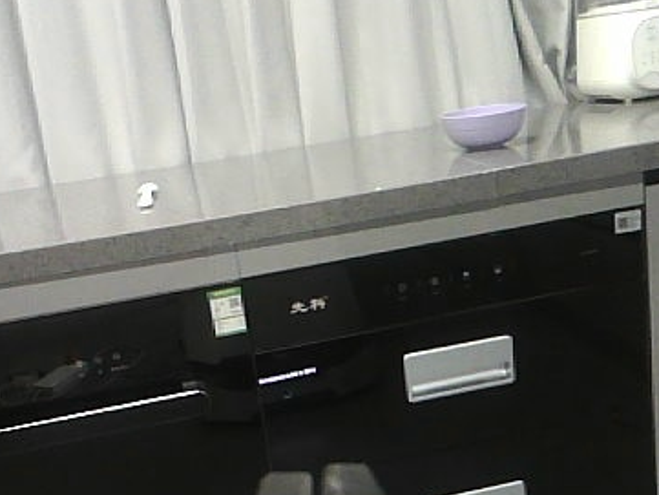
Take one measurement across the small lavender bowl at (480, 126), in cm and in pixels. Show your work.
Actual span ~ 11.5 cm
Opposite edges: (446, 129), (523, 123)
Span in pixels = sqrt((523 - 446)**2 + (129 - 123)**2) = 77 px
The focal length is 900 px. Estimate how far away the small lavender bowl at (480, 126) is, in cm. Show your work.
Distance from the camera = focal length * actual span / span in pixels = 900 * 11.5 / 77 = 134.4 cm
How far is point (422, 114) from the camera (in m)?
1.841
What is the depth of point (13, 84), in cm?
170.1
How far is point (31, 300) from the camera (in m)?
1.172
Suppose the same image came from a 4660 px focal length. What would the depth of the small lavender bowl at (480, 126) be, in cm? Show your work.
Distance from the camera = focal length * actual span / span in pixels = 4660 * 11.5 / 77 = 696.0 cm
